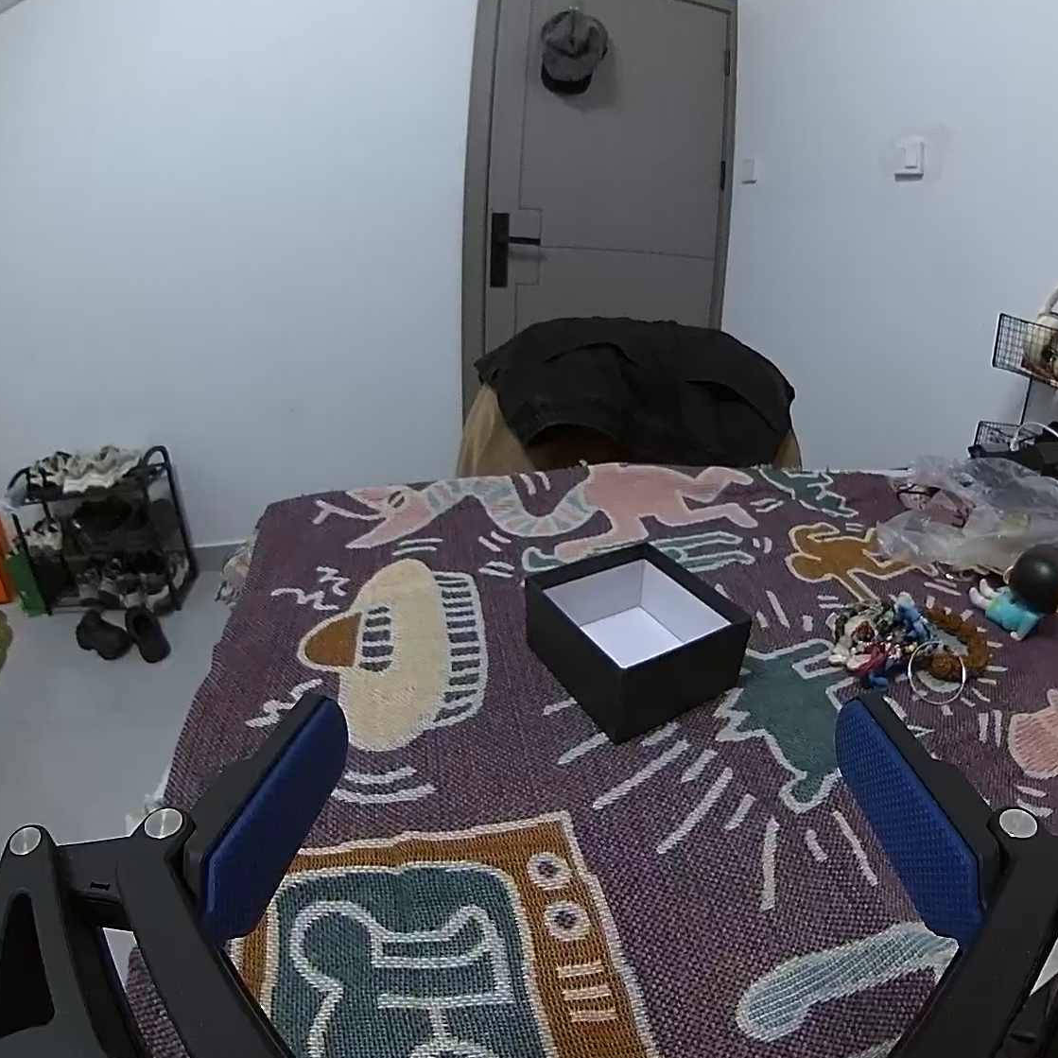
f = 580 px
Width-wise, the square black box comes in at 5 inches.
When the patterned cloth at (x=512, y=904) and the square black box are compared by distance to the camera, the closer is the patterned cloth.
